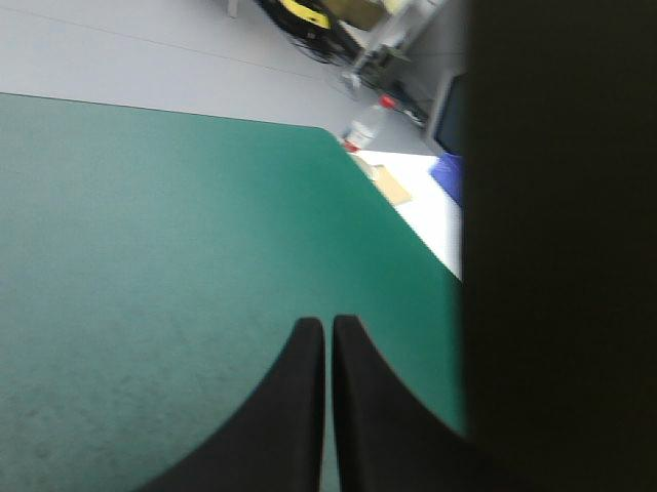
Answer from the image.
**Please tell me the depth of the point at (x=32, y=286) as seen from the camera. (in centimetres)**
36 centimetres.

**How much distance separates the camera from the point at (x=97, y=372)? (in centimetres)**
34 centimetres.

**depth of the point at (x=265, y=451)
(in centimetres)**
7 centimetres.

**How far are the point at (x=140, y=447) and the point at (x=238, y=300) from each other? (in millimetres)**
159 millimetres.

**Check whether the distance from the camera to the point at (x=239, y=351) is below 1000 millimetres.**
Yes.

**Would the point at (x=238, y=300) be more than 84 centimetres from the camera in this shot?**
No.

